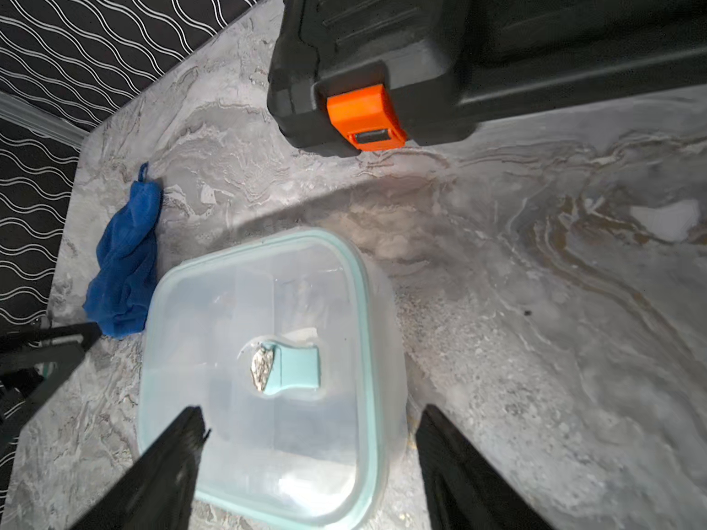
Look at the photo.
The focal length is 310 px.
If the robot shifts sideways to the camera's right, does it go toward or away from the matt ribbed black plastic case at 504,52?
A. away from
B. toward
B.
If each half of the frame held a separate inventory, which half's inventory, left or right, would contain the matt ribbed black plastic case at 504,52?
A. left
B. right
B.
